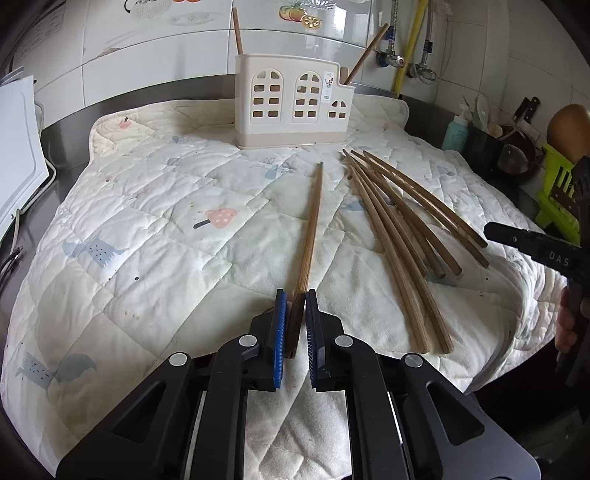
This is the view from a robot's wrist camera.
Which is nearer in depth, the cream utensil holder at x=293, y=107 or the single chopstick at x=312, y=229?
the single chopstick

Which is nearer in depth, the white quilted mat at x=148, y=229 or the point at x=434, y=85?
the white quilted mat at x=148, y=229

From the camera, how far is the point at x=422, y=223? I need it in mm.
192 millimeters

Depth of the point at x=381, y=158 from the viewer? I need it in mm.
341 millimeters

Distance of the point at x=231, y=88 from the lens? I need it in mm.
371 millimeters

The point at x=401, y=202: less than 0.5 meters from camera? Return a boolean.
true

